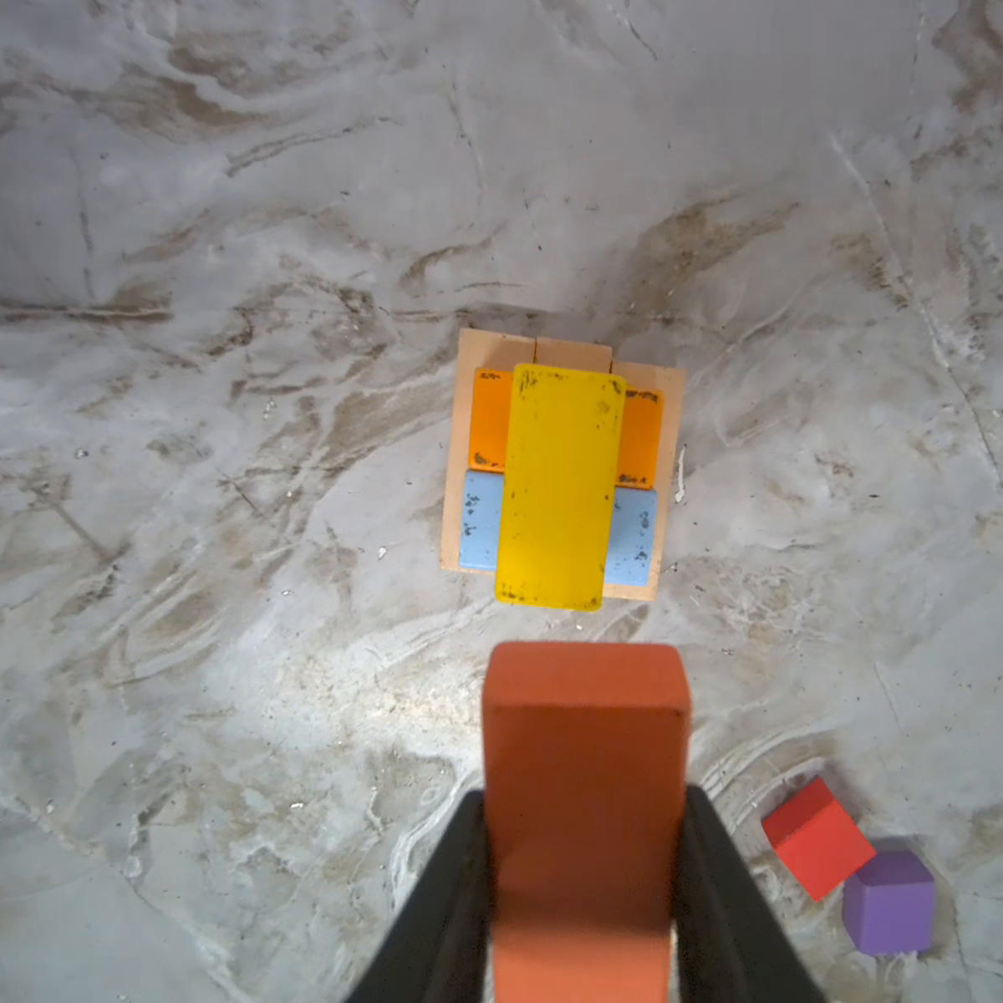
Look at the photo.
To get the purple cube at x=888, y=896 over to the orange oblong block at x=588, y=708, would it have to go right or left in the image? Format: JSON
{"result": "left"}
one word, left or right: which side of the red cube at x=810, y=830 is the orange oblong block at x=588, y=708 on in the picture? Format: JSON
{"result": "left"}
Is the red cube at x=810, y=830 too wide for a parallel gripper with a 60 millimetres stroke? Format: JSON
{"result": false}
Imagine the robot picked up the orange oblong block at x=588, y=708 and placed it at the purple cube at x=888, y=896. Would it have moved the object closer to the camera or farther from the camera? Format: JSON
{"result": "farther"}
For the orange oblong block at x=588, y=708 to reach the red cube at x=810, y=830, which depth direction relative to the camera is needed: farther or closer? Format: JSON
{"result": "farther"}
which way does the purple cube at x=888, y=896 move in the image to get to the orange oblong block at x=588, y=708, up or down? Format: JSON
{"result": "up"}
